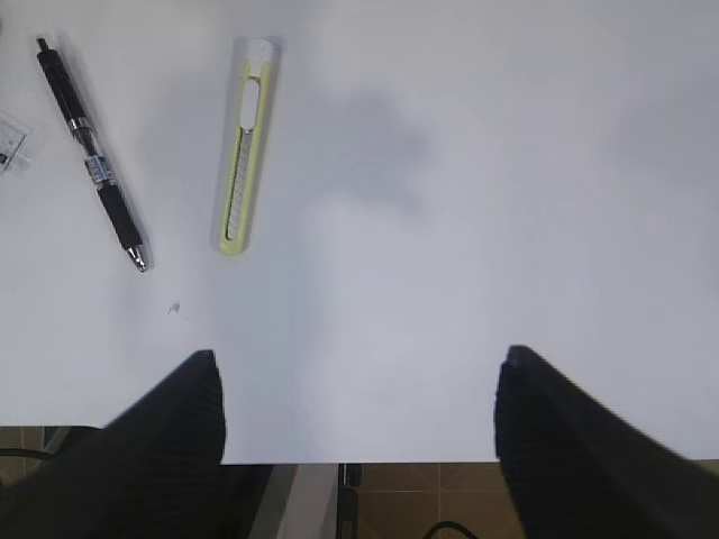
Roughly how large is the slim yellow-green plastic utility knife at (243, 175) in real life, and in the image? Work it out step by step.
Real span ≈ 12.7 cm
Edge pixels: (232, 255), (262, 40)
Span in the image = √((262 − 232)² + (255 − 40)²) = 217 px
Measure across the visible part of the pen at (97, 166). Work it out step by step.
Real span ≈ 14.4 cm
Edge pixels: (40, 38), (144, 270)
Span in the image = √((144 − 40)² + (270 − 38)²) = 254 px
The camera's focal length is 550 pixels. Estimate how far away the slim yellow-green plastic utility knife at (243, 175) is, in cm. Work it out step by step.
Depth = focal length × real span ÷ span in the image = 550 × 12.7 ÷ 217 = 32.2 cm
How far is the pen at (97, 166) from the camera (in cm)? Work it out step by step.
Depth = focal length × real span ÷ span in the image = 550 × 14.4 ÷ 254 = 31.2 cm
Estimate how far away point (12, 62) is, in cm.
33.1
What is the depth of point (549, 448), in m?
0.092
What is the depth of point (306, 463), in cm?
34.0
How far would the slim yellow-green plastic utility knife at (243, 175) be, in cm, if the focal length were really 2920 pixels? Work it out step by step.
Depth = focal length × real span ÷ span in the image = 2920 × 12.7 ÷ 217 = 170.9 cm
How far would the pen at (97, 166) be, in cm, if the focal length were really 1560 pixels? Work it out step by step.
Depth = focal length × real span ÷ span in the image = 1560 × 14.4 ÷ 254 = 88.4 cm
